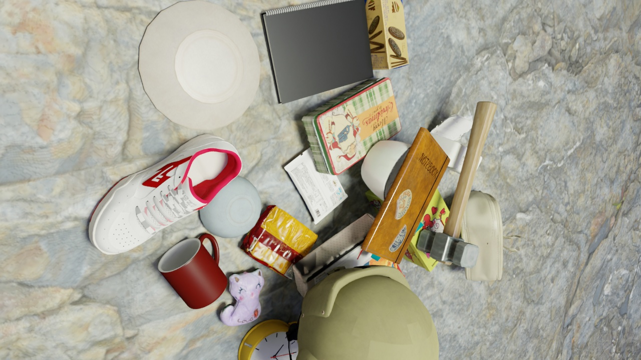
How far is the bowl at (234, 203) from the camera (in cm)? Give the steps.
Edge pixels: (210, 233), (256, 188)
Actual size ≈ 10.3 cm
Apparent size = √((256 − 210)² + (233 − 188)²) = 64 px
Focal length ≈ 460 px
Distance = focal length × actual size / apparent size = 460 × 10.3 / 64 = 74.0 cm
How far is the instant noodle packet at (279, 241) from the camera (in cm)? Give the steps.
Edge pixels: (258, 218), (309, 252)
Actual size ≈ 10.7 cm
Apparent size = √((309 − 258)² + (252 − 218)²) = 61 px
Distance = focal length × actual size / apparent size = 460 × 10.7 / 61 = 80.7 cm
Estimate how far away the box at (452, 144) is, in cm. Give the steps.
Edge pixels: (457, 114), (457, 172)
Actual size ≈ 12.4 cm
Apparent size = 172 − 114 = 58 px
Distance = focal length × actual size / apparent size = 460 × 12.4 / 58 = 98.3 cm
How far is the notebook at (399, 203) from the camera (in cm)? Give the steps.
Edge pixels: (436, 140), (378, 256)
Actual size ≈ 23.9 cm
Apparent size = √((436 − 378)² + (256 − 140)²) = 130 px
Distance = focal length × actual size / apparent size = 460 × 23.9 / 130 = 84.6 cm
